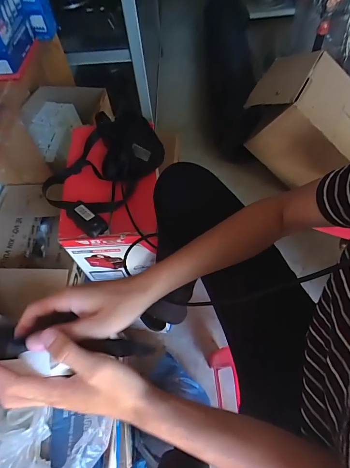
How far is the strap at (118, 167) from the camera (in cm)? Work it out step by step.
Edges: (145, 119), (66, 216)
Actual size: about 31.7 cm
Size in pixels = sqrt((145 - 66)^2 + (216 - 119)^2) = 125 px
Focal length: about 290 px
Depth = focal length * actual size / size in pixels = 290 * 31.7 / 125 = 73.5 cm
